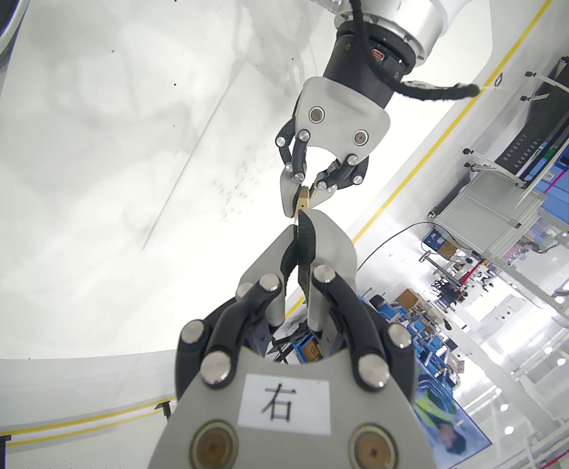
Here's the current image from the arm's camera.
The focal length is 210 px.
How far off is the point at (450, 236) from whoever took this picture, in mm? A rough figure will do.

approximately 2956 mm

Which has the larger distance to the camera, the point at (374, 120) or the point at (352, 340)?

the point at (374, 120)

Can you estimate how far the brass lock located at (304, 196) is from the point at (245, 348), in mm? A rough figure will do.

approximately 132 mm

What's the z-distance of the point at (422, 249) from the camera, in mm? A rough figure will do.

approximately 3736 mm

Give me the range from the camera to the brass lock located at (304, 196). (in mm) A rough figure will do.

approximately 179 mm

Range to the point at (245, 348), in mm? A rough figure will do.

approximately 66 mm

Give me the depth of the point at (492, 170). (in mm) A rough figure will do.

approximately 2330 mm

